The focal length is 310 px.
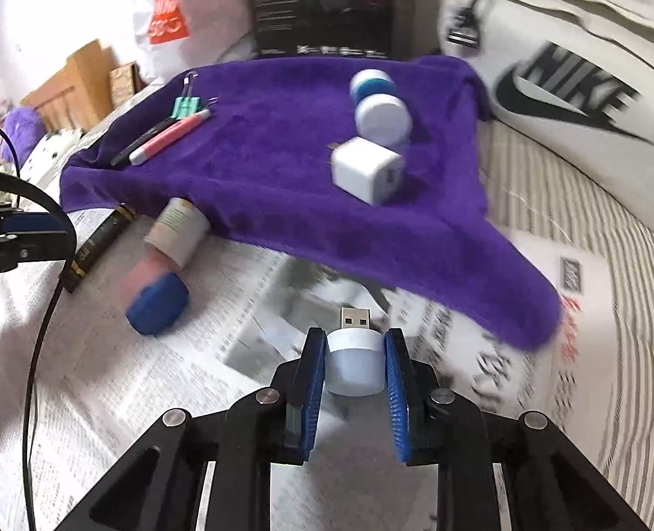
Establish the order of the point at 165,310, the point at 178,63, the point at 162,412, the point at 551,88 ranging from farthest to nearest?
the point at 178,63, the point at 551,88, the point at 165,310, the point at 162,412

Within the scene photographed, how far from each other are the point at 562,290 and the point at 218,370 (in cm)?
16.9

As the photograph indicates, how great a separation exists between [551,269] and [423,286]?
72 mm

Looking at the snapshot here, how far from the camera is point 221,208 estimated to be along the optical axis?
0.151 metres

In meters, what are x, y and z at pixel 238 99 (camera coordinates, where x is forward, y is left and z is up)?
(0.286, 0.098, 0.175)

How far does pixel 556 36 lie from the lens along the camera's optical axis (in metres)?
0.132

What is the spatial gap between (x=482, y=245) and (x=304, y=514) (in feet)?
0.406

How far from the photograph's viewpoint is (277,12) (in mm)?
310

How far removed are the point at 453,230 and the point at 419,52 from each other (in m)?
0.391

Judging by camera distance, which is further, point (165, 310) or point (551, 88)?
point (551, 88)

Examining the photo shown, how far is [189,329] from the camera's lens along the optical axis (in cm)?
14.1

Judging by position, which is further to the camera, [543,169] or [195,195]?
[543,169]

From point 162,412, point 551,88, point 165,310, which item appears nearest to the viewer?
point 162,412

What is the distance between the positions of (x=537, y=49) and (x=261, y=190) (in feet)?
0.749

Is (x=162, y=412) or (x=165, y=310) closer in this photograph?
(x=162, y=412)

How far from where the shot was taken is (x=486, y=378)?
11.0 cm

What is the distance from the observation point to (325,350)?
111 mm

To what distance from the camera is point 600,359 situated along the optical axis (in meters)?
0.097

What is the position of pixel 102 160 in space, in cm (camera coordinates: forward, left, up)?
(22.7, 21.9, 9.8)

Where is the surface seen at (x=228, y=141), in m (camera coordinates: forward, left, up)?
(0.230, 0.083, 0.100)

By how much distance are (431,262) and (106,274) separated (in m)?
0.198

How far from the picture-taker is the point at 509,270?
10.4 cm

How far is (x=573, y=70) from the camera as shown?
0.135m
